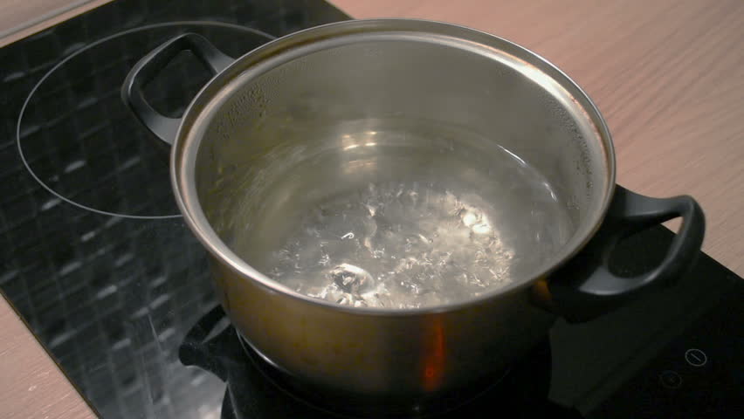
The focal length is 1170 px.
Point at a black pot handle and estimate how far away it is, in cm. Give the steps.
Location: (592, 263)
Opposite edges: (552, 308), (697, 203)
Size in the image = sqrt((697 - 552)^2 + (308 - 203)^2) = 179 px
Actual size: about 7.5 cm
Distance = focal length * actual size / size in the image = 1170 * 7.5 / 179 = 49.0 cm
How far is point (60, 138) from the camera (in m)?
0.684
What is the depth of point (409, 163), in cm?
66.2
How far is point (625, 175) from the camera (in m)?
0.665
